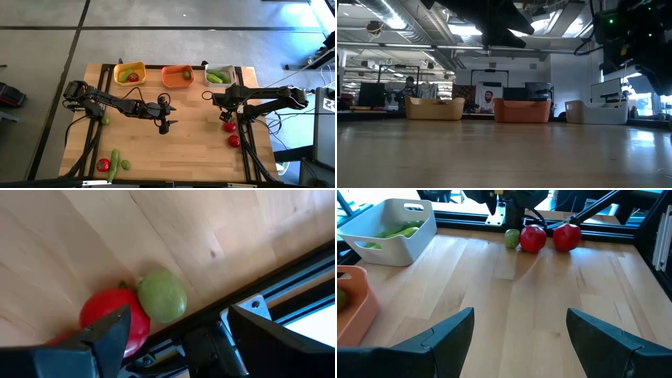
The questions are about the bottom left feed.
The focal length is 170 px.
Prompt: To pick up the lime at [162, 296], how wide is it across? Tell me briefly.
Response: Side to side, the width of the lime at [162, 296] is about 4.2 centimetres.

